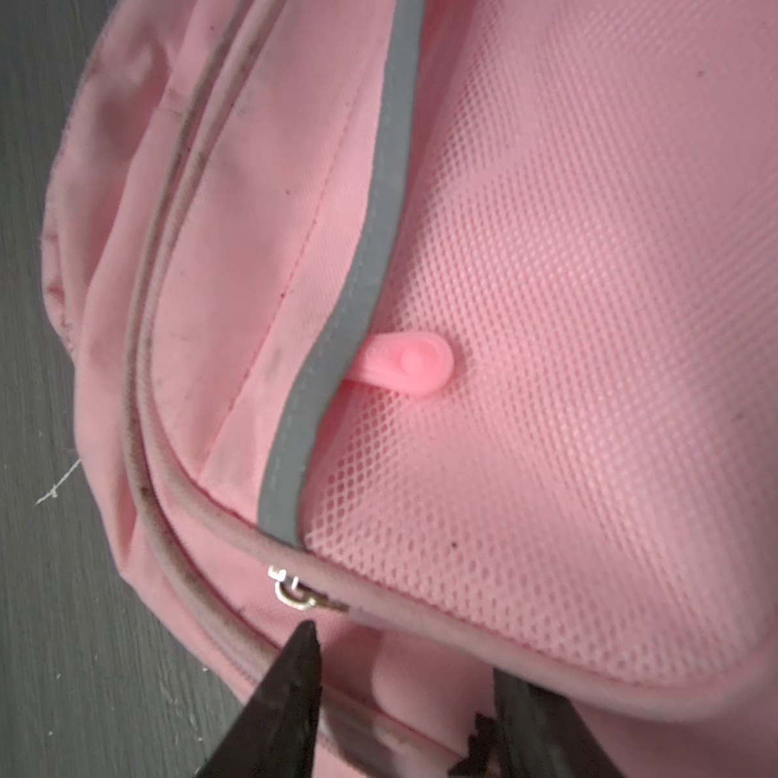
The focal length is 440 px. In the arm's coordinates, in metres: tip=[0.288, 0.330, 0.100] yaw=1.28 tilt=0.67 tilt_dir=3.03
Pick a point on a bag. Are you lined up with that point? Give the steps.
Bag: at (478, 273)
Where the gripper would land if lowered straight down: (437, 565)
Gap right in the picture ≈ 0.017 m
Gap up in the picture ≈ 0.068 m
Picture right, in the arm's axes = (cos(yaw), sin(yaw)) = (cos(1.28), sin(1.28)) = (0.287, 0.958)
Picture up, in the arm's axes = (-sin(yaw), cos(yaw)) = (-0.958, 0.287)
Move = gap right · picture right + gap up · picture up = 0.017 · (0.287, 0.958) + 0.068 · (-0.958, 0.287) = (-0.060, 0.036) m
New position = tip + move = (0.288, 0.330) + (-0.060, 0.036) = (0.228, 0.366) m
Length of the move = √((-0.060)² + 0.036²) = 0.070 m
Lined up (within 0.02 m)? 0.070 ≥ 0.02, so no
